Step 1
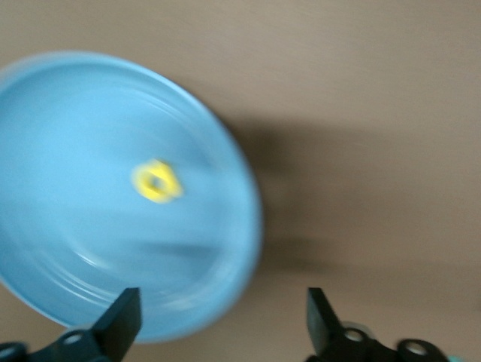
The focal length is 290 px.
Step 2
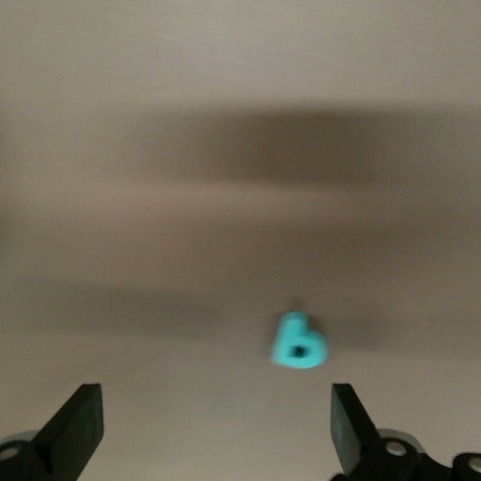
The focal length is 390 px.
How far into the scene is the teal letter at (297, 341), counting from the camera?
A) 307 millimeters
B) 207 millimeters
B
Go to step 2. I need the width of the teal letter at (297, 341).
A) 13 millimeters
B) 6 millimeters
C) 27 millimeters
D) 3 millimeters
C
